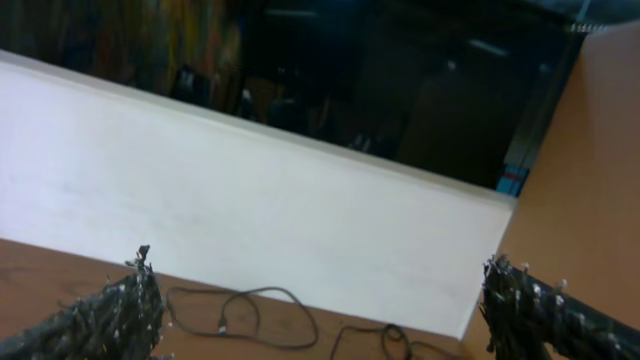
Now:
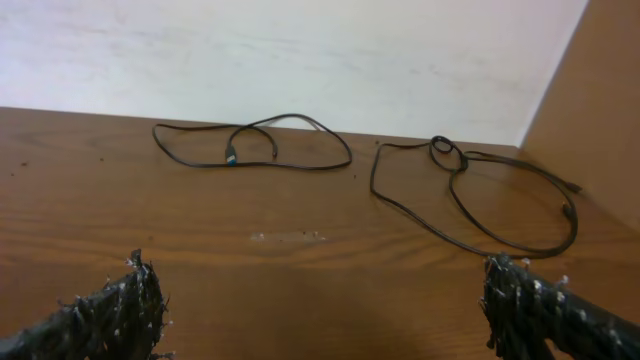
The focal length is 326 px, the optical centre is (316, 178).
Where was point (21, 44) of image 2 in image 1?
[91, 211]
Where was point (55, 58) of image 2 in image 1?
[110, 223]
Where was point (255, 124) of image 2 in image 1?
[247, 293]
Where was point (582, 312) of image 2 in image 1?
on the gripper
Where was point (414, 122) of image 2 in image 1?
[373, 307]
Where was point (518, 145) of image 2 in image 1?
[460, 338]
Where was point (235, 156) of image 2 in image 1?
[226, 327]
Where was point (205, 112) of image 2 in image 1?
[209, 276]
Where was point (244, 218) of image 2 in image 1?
out of view
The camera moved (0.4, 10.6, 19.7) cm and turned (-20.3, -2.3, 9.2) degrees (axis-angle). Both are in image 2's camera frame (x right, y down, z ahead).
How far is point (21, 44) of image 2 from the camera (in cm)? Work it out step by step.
Match in image 1: (91, 211)
Lens distortion: small
Corrected for the turn = (91, 211) rotated by (20.3, 2.3, -9.2) degrees = (107, 129)
Shift in x = 107 - 21 = 86 px
Pixels from centre = 107 - 316 = -209 px
Depth = (focal length × move right - pixels from centre × move ahead) / shift = (326 × 0.4 - (-209) × 19.7) / 86 = (130.4 - (-4117.3)) / 86 = 4247.7 / 86 = 49.4 cm
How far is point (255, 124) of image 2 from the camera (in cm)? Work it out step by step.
Match in image 1: (247, 293)
Lens distortion: small
Corrected for the turn = (247, 293) rotated by (20.3, 2.3, -9.2) degrees = (273, 181)
Shift in y = 181 - 124 = 57 px
Pixels from centre = 181 - 178 = 3 px
Depth = (focal length × move down - pixels from centre × move ahead) / shift = (326 × 10.6 - 3 × 19.7) / 57 = (3455.6 - 59.1) / 57 = 3396.5 / 57 = 59.6 cm
